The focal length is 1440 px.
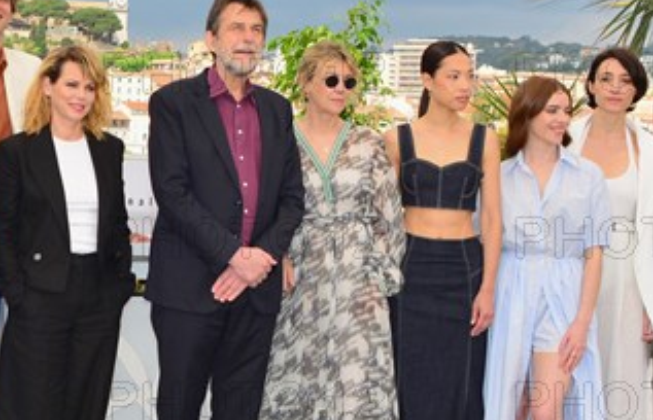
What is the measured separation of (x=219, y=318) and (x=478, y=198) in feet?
3.22

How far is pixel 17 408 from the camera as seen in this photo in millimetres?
4391

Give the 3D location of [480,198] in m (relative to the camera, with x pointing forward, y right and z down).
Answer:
(4.75, 0.51, -0.04)

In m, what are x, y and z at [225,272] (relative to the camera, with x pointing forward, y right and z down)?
(4.35, -0.31, 0.19)

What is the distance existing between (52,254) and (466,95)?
1.44 m

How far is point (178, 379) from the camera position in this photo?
4.43 m

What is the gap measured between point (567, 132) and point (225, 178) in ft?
4.04

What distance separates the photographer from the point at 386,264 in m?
4.58

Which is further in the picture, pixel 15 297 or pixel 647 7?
pixel 647 7

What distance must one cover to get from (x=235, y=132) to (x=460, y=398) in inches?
45.4

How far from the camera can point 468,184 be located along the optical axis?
4638 millimetres

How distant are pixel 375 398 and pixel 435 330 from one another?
1.01 feet

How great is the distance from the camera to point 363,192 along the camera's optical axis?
455cm

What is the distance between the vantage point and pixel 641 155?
16.3 ft

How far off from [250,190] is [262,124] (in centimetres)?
21

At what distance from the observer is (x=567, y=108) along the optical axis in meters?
4.77

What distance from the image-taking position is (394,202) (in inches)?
181

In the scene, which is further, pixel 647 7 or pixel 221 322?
pixel 647 7

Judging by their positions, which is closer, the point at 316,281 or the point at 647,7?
the point at 316,281

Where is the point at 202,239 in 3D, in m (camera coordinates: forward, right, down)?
(4.30, -0.37, 0.09)

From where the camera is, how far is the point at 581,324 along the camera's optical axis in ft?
15.4
